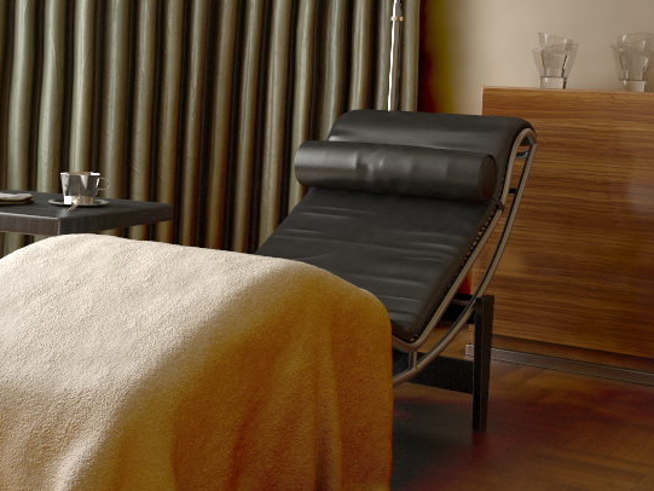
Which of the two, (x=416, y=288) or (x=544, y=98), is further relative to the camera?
(x=544, y=98)

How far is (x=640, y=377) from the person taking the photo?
3.31 metres

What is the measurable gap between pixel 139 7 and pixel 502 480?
2.04 metres

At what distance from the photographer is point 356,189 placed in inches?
115

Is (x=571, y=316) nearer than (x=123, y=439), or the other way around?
(x=123, y=439)

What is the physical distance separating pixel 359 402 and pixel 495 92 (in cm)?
160

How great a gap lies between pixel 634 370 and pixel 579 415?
47 cm

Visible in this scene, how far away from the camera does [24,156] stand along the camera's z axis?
3552 mm

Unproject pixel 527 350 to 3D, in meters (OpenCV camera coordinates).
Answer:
(0.65, 0.34, 3.51)

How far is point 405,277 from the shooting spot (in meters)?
2.60

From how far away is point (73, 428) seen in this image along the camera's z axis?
1.62 m

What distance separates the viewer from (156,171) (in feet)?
12.1

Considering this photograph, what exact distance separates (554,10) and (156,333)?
98.5 inches

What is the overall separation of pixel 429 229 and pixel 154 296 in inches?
41.2

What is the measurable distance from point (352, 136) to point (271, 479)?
136 centimetres

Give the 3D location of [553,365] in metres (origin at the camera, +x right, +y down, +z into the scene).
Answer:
(0.72, 0.38, 3.45)

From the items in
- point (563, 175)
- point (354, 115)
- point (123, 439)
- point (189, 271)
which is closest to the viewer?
point (123, 439)

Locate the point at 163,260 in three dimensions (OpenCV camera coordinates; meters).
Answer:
(-0.30, 0.03, 2.00)

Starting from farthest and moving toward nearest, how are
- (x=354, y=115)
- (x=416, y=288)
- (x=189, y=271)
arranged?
(x=354, y=115) → (x=416, y=288) → (x=189, y=271)

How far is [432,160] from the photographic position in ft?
9.06

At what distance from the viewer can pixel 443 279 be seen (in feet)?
8.42

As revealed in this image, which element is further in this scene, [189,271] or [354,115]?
[354,115]

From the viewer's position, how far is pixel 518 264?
136 inches
